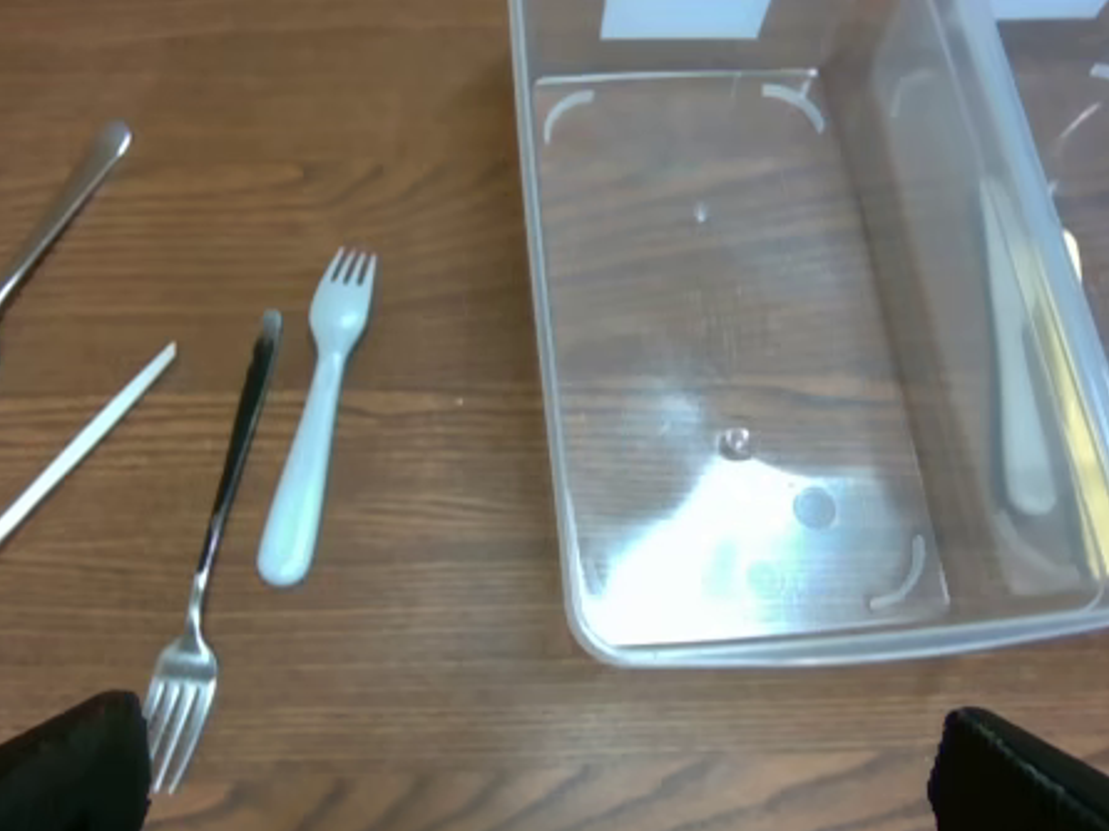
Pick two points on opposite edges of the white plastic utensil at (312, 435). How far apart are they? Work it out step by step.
True size ≈ 15.8 cm
Endpoints: (280, 586), (352, 250)
Size in the image = √((352 - 280)² + (586 - 250)²) = 344 px
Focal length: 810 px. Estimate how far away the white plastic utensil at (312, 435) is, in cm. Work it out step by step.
Distance = focal length · true size / size in the image = 810 · 15.8 / 344 = 37.2 cm
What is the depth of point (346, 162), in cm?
39.8
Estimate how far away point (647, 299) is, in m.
0.380
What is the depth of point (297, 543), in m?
0.329
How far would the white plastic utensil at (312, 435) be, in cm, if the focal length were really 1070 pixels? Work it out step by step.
Distance = focal length · true size / size in the image = 1070 · 15.8 / 344 = 49.1 cm
